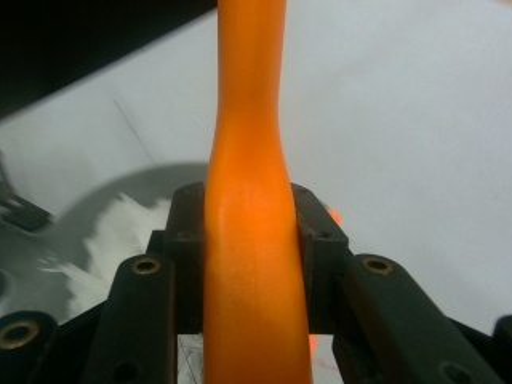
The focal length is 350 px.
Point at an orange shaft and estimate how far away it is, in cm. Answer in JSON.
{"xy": [255, 332], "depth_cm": 6.8}
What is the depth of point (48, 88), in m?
0.332
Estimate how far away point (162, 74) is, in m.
0.306
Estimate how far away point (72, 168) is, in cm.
26.7
